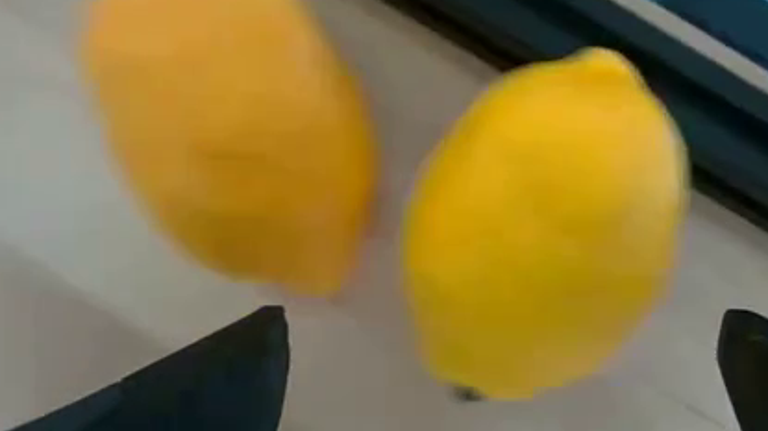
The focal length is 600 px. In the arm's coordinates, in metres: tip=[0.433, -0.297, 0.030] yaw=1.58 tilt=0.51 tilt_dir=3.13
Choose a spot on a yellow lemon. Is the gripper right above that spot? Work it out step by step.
Yellow lemon: pixel (548, 198)
Where the gripper would land: (501, 341)
Gap right in the image ≈ 0.008 m
Gap up in the image ≈ 0.024 m
Image right, in the arm's axes = (cos(yaw), sin(yaw)) = (cos(1.58), sin(1.58)) = (-0.009, 1.000)
Image up, in the arm's axes = (-sin(yaw), cos(yaw)) = (-1.000, -0.009)
Move = gap right × image right + gap up × image up = 0.008 × (-0.009, 1.000) + 0.024 × (-1.000, -0.009) = (-0.024, 0.008) m
Goal = tip + move = (0.433, -0.297) + (-0.024, 0.008) = (0.409, -0.289) m
Distance to move = √((-0.024)² + 0.008²) = 0.025 m
Lined up (within 0.02 m)? 0.025 ≥ 0.02, so no
